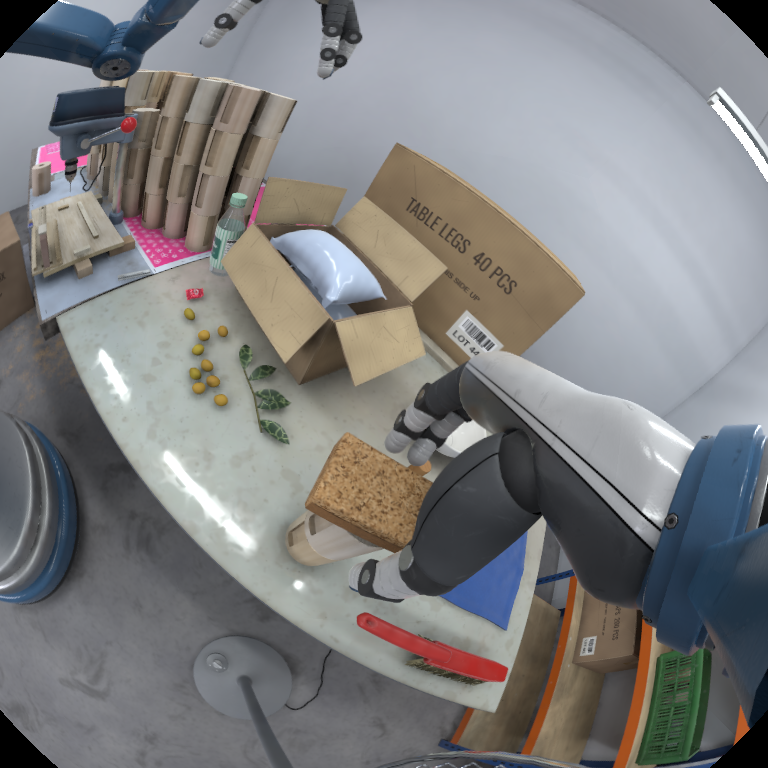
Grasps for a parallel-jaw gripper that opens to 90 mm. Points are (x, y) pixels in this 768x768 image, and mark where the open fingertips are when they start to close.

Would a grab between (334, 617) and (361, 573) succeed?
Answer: No

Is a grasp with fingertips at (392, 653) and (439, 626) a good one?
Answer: No

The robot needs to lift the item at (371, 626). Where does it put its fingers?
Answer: [[425, 672], [440, 636]]

